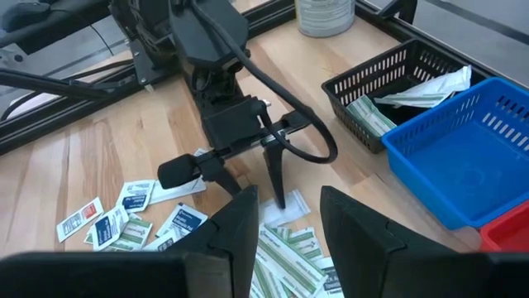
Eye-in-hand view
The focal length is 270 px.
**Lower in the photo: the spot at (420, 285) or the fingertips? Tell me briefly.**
The spot at (420, 285) is lower in the photo.

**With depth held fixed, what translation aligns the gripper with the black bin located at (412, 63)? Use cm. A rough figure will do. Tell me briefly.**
20 centimetres right and 4 centimetres up, roughly.

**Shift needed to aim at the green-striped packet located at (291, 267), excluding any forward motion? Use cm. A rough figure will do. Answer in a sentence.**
You'd go 2 centimetres right and 15 centimetres down.

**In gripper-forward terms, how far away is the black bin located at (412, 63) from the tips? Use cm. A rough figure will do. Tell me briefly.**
30 centimetres.

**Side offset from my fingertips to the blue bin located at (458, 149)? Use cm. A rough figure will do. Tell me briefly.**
Looks like 21 centimetres right.

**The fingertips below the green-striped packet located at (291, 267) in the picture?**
No.

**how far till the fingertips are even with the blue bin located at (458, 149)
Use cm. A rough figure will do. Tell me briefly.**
Approximately 19 centimetres.

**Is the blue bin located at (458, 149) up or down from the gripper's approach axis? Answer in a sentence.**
It's down in the gripper's frame.

